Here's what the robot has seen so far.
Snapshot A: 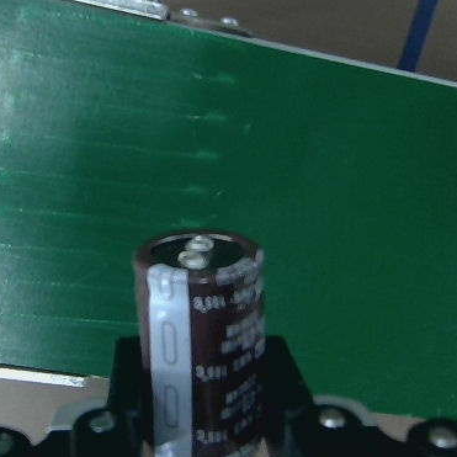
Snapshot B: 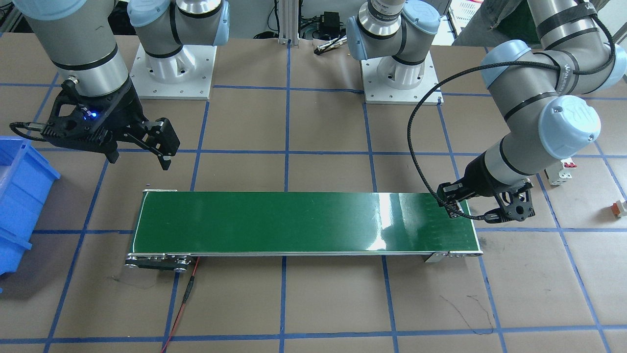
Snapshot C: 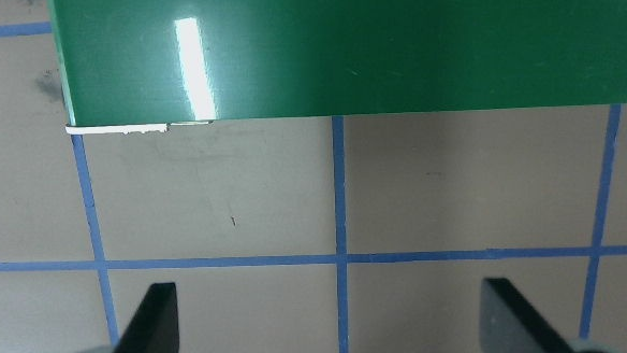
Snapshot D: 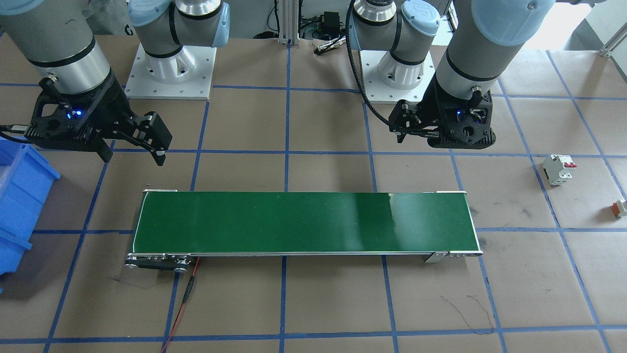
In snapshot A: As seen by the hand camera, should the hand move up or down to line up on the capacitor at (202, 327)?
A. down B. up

B.

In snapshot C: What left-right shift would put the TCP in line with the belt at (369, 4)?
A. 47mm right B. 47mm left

A.

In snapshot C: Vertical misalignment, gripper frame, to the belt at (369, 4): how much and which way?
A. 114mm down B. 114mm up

B.

